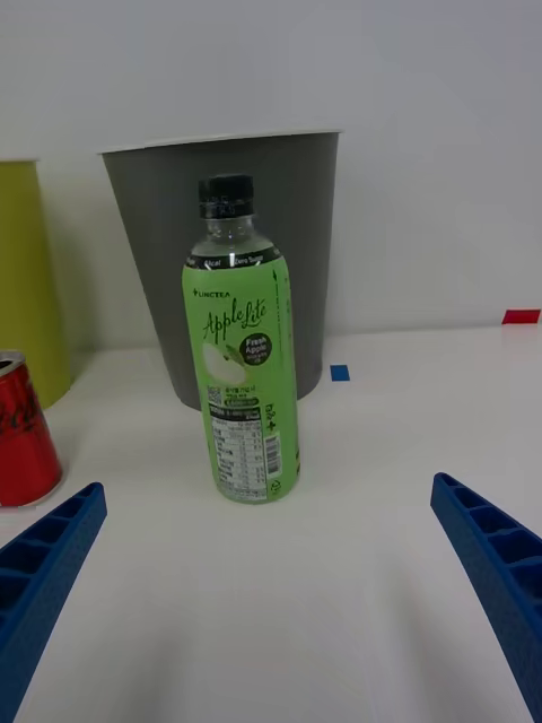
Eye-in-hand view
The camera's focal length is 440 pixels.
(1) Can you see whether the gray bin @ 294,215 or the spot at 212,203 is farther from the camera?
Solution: That's the gray bin @ 294,215.
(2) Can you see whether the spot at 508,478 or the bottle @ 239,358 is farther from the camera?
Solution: That's the spot at 508,478.
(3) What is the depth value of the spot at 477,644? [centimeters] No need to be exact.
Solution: Roughly 21 cm.
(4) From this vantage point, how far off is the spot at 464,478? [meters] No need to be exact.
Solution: Close to 0.31 m.
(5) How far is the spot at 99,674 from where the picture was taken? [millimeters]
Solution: Somewhere near 207 mm.
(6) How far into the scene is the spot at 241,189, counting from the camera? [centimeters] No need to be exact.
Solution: The depth is 22 cm.
